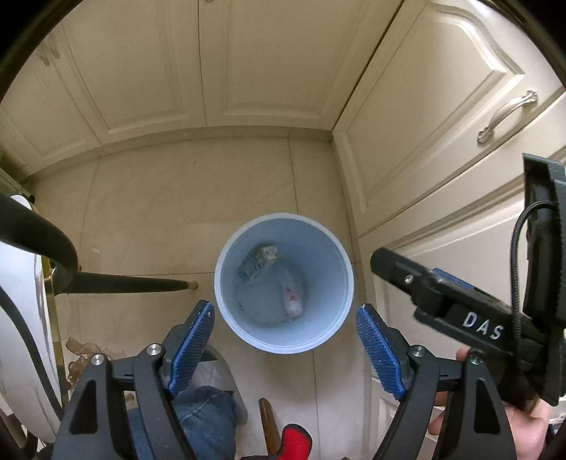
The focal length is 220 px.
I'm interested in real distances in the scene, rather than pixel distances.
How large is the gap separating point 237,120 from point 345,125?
15.03 inches

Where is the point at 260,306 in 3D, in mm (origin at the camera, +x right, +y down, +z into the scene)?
(-58, 151, 610)

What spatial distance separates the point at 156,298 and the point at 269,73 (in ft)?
2.483

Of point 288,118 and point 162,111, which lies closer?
point 162,111

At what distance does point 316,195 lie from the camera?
781 millimetres

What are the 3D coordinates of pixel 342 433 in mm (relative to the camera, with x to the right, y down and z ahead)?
(210, 635, 591)

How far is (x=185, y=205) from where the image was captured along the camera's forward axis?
0.693 m

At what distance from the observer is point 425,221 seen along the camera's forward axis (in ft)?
1.347

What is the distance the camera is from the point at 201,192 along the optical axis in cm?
71.2

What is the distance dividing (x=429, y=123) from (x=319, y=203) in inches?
18.81

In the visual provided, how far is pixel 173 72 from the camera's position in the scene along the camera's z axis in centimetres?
46.3

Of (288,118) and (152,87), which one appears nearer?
(152,87)

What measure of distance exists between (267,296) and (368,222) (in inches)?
14.11

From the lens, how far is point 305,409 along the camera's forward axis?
1.971 ft

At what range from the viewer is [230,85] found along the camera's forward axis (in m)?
0.567

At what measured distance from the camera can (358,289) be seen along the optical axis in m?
0.715

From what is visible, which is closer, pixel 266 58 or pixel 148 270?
pixel 266 58

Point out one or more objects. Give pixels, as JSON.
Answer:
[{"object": "bin", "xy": [226, 283]}, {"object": "milk carton", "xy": [259, 261]}]
